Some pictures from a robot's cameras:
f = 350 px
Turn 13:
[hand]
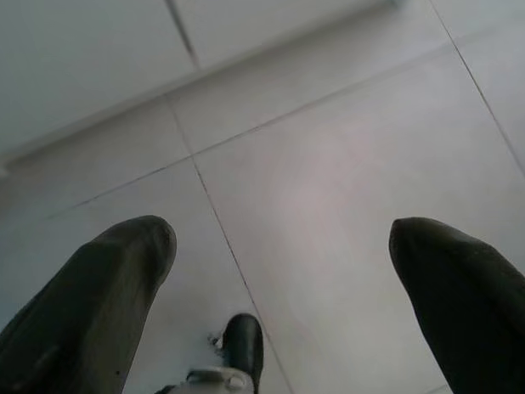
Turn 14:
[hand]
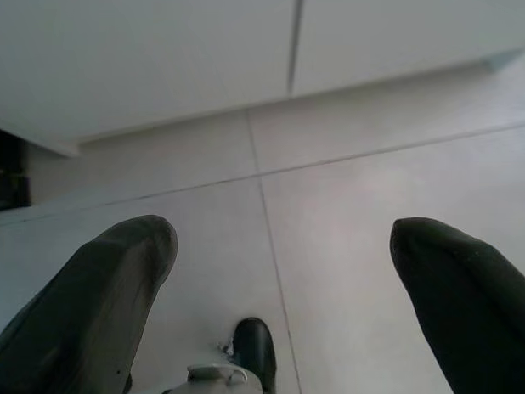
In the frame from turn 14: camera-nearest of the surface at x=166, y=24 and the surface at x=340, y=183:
The surface at x=166, y=24.
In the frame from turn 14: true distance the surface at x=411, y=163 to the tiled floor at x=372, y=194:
0.100 metres.
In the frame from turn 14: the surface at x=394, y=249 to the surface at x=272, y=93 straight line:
0.513 metres.
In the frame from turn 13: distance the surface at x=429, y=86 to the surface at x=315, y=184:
0.298 metres.
